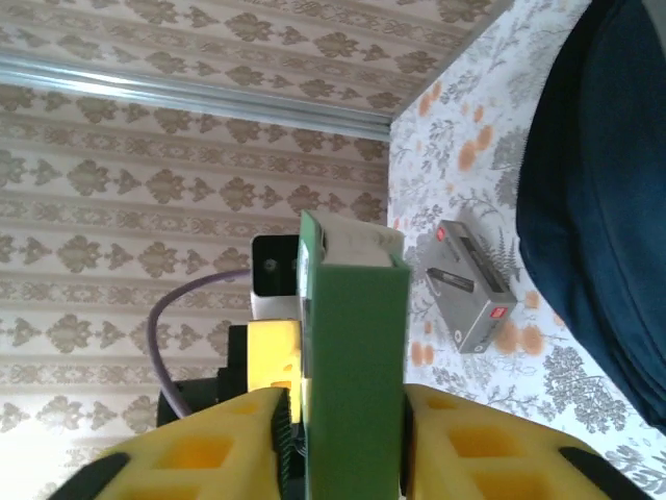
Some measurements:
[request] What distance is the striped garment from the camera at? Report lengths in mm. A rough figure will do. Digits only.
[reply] No striped garment visible.
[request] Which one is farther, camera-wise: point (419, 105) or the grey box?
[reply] point (419, 105)
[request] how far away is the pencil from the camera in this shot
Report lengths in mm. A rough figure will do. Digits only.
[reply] Not visible.
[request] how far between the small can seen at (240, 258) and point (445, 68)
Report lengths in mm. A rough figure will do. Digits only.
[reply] No small can in view.
